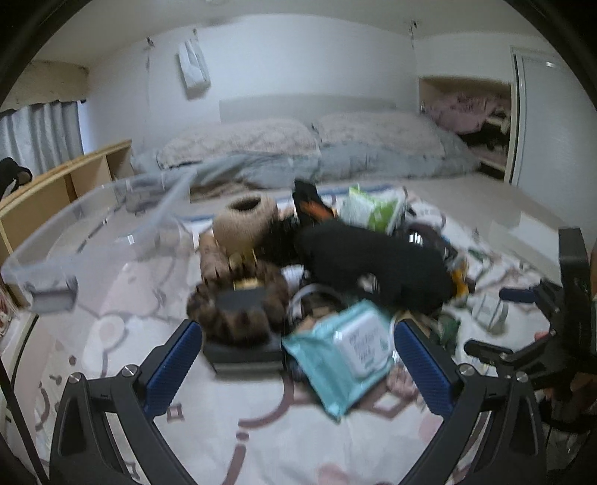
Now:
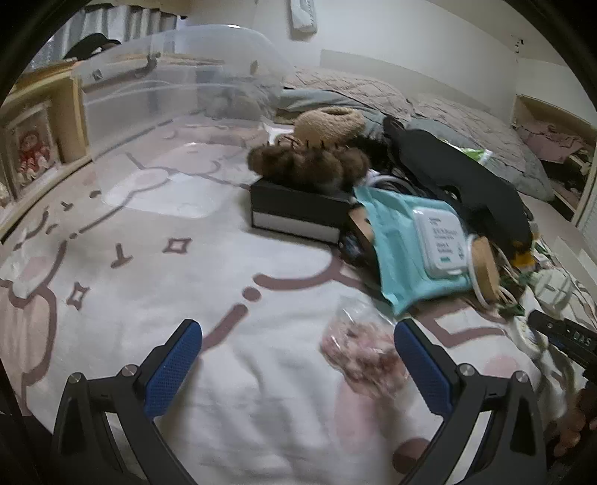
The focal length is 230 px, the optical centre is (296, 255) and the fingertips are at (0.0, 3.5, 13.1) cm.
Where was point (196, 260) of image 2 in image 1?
[194, 422]
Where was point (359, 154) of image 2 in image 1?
[277, 295]
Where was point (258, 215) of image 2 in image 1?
[217, 365]
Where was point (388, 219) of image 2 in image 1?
[315, 355]
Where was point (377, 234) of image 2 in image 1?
[309, 371]
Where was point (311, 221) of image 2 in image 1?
[258, 361]
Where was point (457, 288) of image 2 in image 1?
[385, 374]
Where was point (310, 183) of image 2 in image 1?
[246, 338]
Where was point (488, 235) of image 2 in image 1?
[410, 307]
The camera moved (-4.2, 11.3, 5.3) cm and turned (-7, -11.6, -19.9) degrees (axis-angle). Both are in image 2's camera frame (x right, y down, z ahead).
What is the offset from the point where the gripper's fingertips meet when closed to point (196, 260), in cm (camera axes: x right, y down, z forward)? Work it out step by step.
Match in image 1: (194, 422)
Lens distortion: too large to triangulate
Depth ≈ 17.7 cm
Right of the camera ≈ -8.2 cm
Down from the camera ≈ 0.5 cm
Offset = (right, down, depth) − fingertips = (-8.2, 0.5, 17.7) − (0.0, 3.5, 13.1) = (-8.2, -3.0, 4.6) cm
Between the fingers? no
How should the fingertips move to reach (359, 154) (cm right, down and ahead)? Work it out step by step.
Match in image 1: (277, 295)
Lens distortion: too large to triangulate
Depth ≈ 21.0 cm
Right of the camera ≈ 6.4 cm
Down from the camera ≈ -10.2 cm
Offset = (right, down, depth) − fingertips = (6.4, -10.2, 21.0) − (0.0, 3.5, 13.1) = (6.4, -13.7, 7.9) cm
Between the fingers? no
